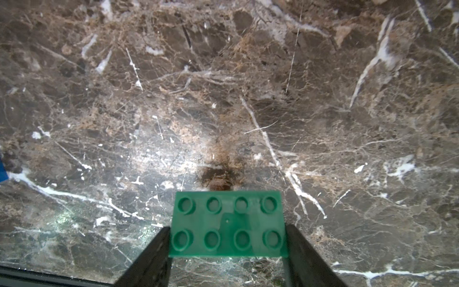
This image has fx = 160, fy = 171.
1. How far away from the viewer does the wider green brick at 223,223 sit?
3.3in.
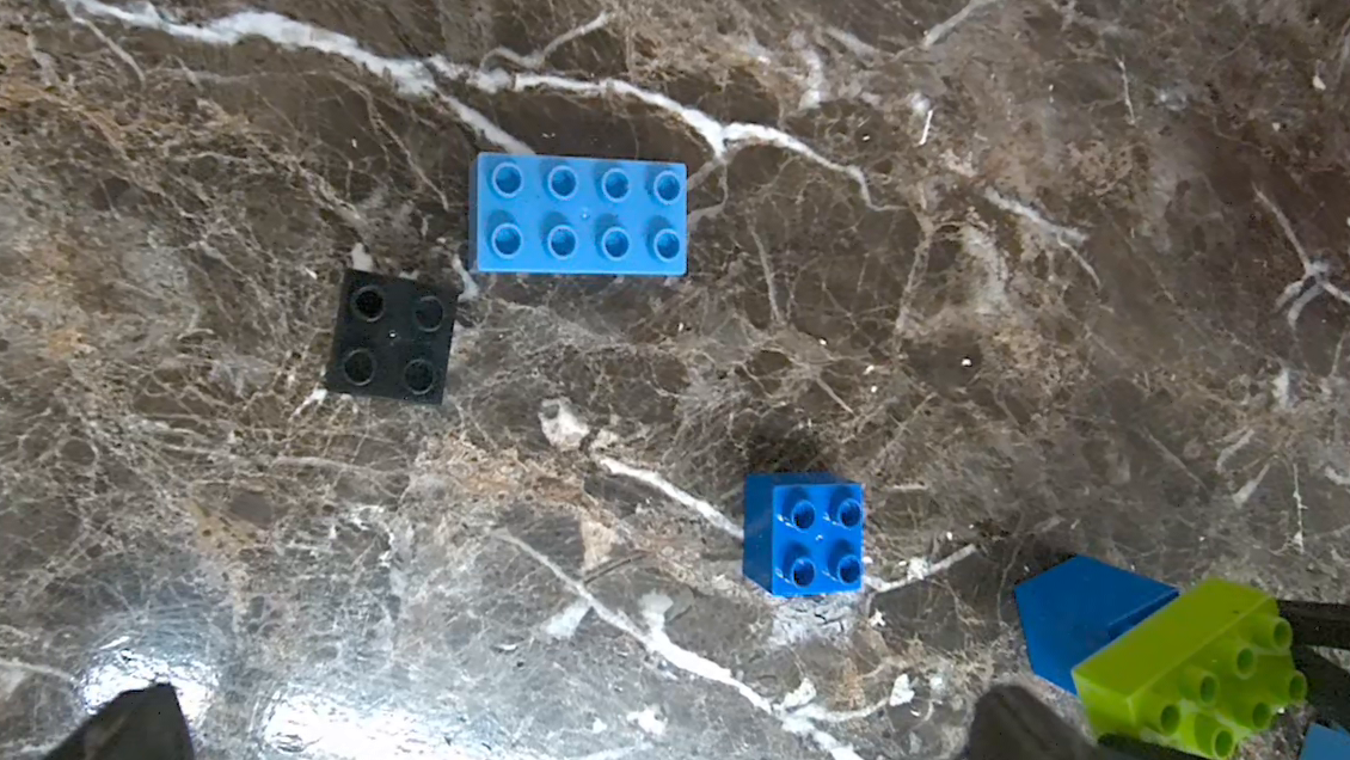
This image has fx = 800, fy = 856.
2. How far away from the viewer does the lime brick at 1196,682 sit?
9.1in.
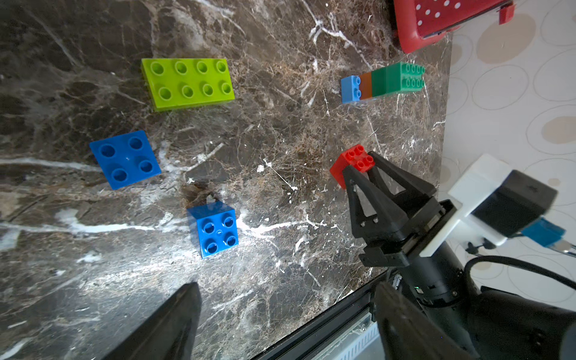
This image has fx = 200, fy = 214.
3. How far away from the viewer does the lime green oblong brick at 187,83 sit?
6.2in.
